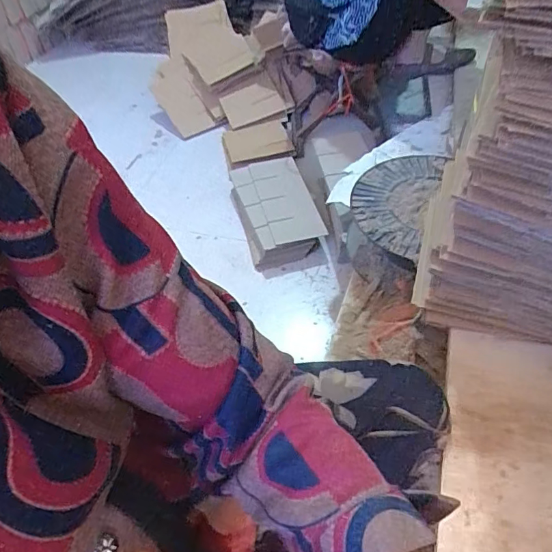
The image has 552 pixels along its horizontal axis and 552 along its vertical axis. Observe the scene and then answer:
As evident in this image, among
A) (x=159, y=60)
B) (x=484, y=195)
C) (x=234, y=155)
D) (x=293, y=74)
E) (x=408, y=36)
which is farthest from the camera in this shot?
(x=159, y=60)

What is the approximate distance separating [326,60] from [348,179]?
341mm

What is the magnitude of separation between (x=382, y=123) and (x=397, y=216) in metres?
0.86

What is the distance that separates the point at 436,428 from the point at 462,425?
0.05 m

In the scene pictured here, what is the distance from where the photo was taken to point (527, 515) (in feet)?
1.41

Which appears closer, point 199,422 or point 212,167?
point 199,422

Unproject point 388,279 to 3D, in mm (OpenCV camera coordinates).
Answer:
(186, 5, 747)

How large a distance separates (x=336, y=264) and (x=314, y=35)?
58.6 centimetres

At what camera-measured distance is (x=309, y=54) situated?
110.1cm

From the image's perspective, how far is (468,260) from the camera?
493 mm

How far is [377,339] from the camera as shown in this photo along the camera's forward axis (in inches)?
26.53

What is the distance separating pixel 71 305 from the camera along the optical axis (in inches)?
7.45

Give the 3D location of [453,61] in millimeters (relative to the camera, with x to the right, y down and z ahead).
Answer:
(471, -567, 1193)

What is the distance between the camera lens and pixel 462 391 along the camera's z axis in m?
0.51

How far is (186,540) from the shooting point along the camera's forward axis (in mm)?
387

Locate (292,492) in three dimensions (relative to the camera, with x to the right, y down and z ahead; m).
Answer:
(0.009, 0.126, 0.261)

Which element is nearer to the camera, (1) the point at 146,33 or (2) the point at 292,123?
(2) the point at 292,123

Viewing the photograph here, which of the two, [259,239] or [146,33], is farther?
[146,33]

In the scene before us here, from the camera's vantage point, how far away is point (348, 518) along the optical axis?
242mm

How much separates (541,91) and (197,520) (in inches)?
17.77

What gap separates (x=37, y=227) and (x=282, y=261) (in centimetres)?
90.9

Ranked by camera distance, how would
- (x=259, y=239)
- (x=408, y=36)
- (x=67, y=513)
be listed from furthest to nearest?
(x=259, y=239)
(x=408, y=36)
(x=67, y=513)

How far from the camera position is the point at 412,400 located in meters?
0.46
